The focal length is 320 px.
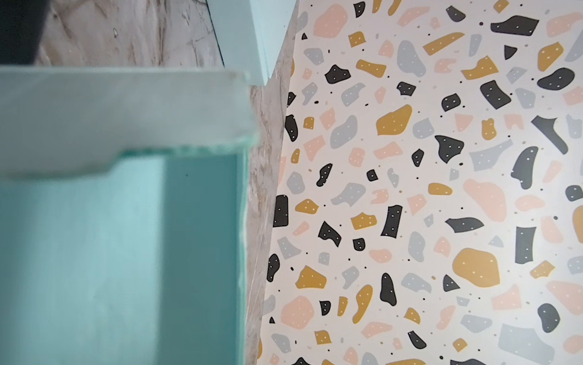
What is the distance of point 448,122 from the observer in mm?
585

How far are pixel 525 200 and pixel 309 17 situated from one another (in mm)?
456

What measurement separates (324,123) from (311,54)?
124 mm

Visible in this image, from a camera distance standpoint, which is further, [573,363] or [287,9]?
[573,363]

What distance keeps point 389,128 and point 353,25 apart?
0.188 metres

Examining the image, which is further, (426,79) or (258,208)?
(426,79)

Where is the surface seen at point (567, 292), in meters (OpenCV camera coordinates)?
(0.397, 0.154, 0.538)

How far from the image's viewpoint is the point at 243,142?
0.217 feet

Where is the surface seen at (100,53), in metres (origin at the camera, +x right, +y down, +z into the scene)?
(-0.099, -0.063, 0.158)

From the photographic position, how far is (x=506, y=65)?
58.1cm

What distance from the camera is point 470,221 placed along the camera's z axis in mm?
565

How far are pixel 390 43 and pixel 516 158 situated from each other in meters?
0.262

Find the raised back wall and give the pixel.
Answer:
(61, 299)

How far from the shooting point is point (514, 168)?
564 mm

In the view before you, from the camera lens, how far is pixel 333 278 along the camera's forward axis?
584 millimetres

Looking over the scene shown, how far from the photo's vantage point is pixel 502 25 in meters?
0.587

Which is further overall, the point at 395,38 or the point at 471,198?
the point at 395,38

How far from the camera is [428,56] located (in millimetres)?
600
